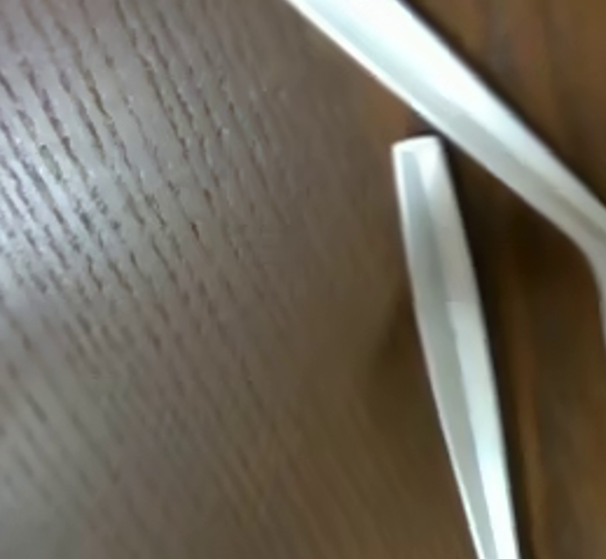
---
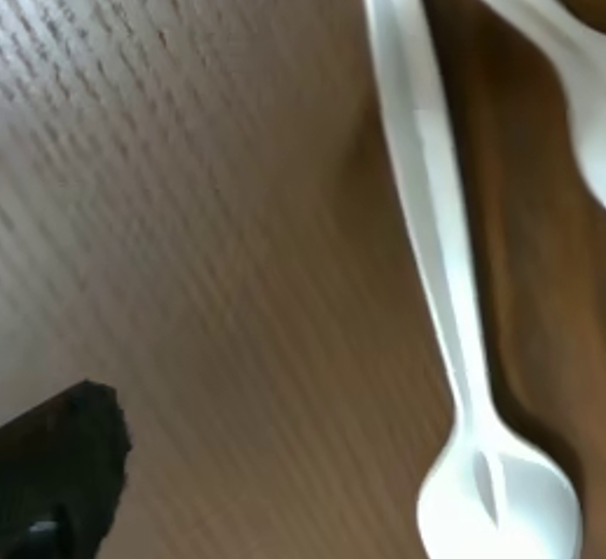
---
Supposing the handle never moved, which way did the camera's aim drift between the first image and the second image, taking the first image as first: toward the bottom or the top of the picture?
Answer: The bottom.
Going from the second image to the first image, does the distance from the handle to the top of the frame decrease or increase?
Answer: Increase.
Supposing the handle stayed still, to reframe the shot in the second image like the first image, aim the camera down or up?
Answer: Up.
